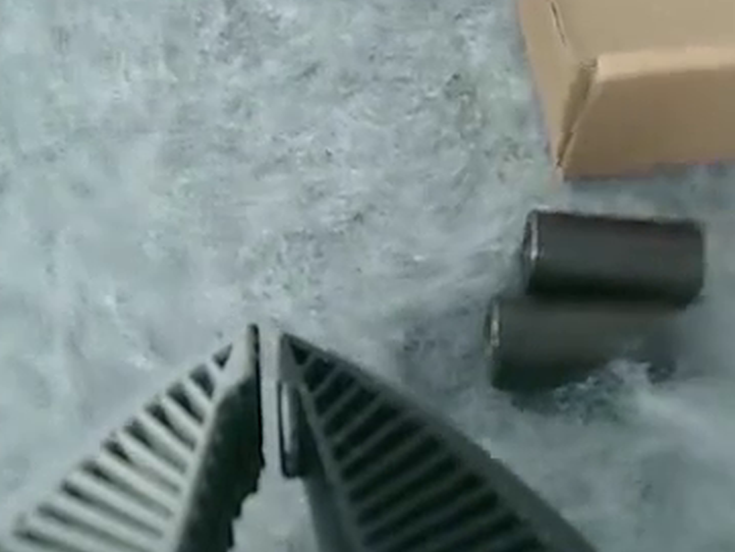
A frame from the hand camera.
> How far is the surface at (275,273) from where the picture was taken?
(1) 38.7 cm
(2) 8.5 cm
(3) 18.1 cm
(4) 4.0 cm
3
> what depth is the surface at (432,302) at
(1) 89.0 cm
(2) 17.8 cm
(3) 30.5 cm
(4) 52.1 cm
2
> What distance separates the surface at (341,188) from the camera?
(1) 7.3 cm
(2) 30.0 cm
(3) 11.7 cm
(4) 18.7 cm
4
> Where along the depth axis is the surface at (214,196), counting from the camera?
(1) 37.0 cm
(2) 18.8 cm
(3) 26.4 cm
2
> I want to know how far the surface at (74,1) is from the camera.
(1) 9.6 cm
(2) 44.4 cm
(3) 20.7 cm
3
